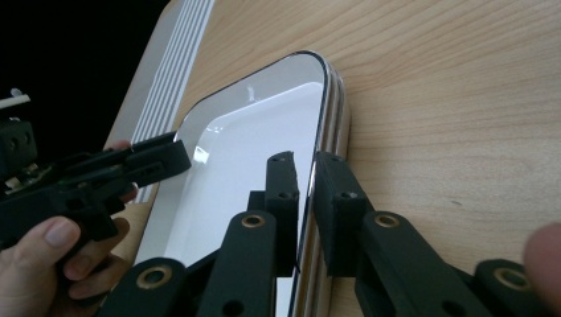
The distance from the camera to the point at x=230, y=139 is 216 millimetres.
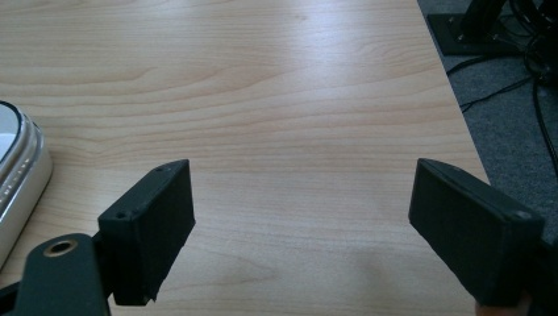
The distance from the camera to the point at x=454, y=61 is 1154 millimetres.
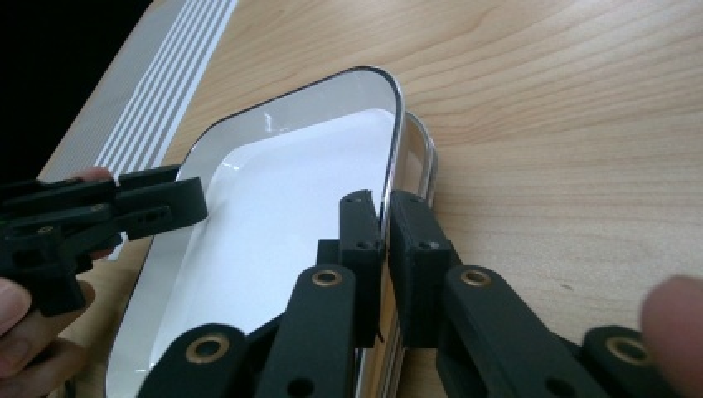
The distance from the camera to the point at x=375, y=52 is 223 millimetres.
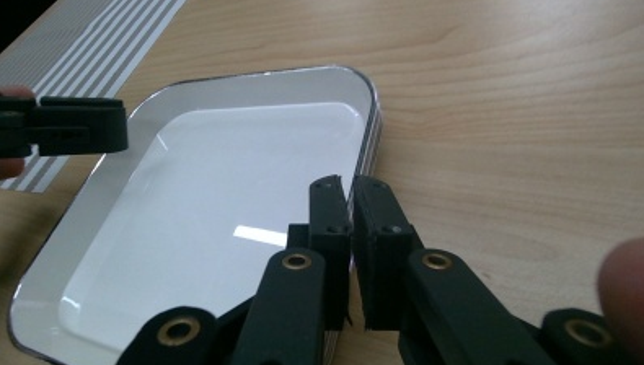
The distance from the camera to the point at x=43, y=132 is 166 millimetres.
